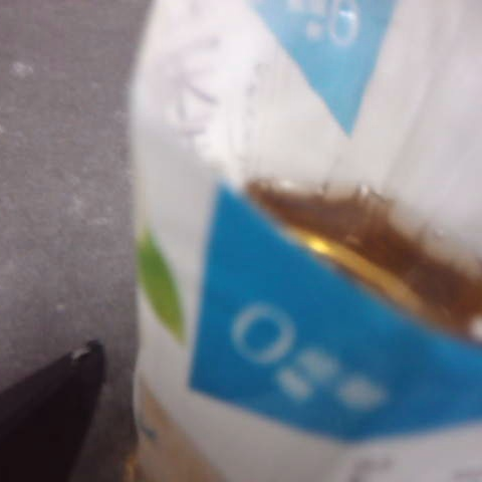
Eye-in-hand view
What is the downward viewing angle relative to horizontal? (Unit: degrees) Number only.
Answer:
46
